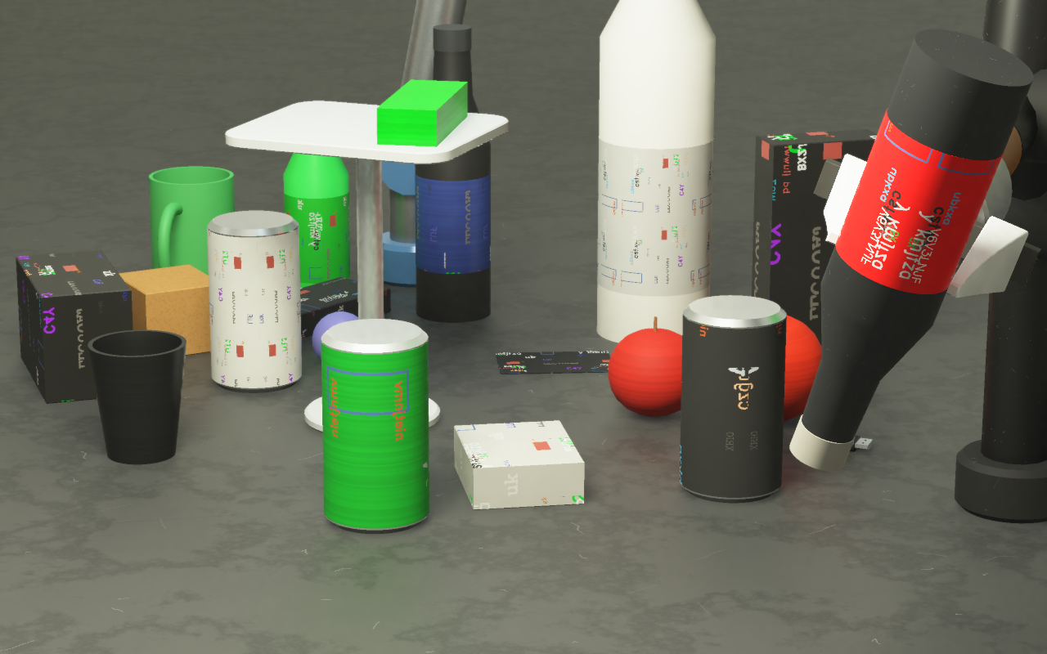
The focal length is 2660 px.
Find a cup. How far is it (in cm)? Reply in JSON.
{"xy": [139, 392], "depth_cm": 174.9}
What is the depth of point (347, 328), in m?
1.644
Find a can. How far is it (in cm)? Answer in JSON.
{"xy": [375, 425], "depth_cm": 161.9}
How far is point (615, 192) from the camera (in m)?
2.022
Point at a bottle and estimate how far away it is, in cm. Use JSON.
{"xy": [454, 208], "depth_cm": 207.9}
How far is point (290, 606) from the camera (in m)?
1.528
